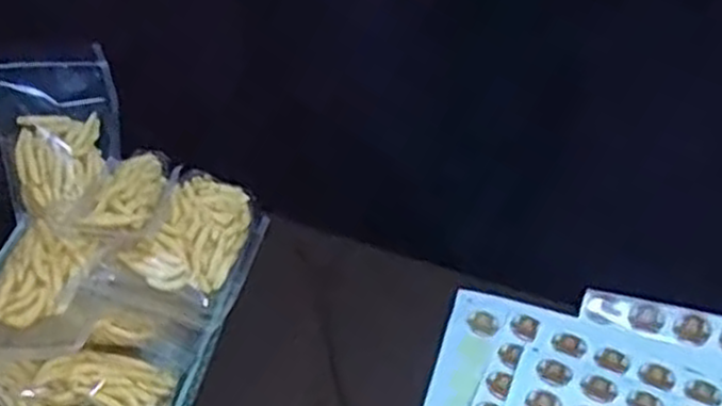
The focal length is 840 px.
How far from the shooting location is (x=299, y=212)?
2.953 feet

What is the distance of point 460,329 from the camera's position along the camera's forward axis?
858 mm

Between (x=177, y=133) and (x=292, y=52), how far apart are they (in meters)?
0.170

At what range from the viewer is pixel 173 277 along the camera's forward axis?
73.5 cm

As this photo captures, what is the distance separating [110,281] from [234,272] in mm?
117

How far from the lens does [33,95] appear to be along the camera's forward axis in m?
0.822

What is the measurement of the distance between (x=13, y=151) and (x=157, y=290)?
24.5 centimetres

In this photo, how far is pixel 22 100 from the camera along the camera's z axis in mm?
827

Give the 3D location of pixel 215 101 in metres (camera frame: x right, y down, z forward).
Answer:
(-0.158, -0.108, 0.895)

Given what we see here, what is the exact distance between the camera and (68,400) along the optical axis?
67.5 centimetres

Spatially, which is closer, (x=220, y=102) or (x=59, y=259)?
(x=59, y=259)

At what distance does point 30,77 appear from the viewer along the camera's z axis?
0.841 m

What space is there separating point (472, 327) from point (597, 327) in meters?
0.121

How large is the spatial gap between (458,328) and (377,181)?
167 millimetres

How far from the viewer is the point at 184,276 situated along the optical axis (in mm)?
743

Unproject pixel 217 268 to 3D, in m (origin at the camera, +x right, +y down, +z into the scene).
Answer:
(-0.133, 0.060, 0.763)

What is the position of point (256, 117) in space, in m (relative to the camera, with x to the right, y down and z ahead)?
(-0.112, -0.089, 0.880)

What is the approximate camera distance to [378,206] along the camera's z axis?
892 millimetres

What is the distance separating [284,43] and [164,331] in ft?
1.015
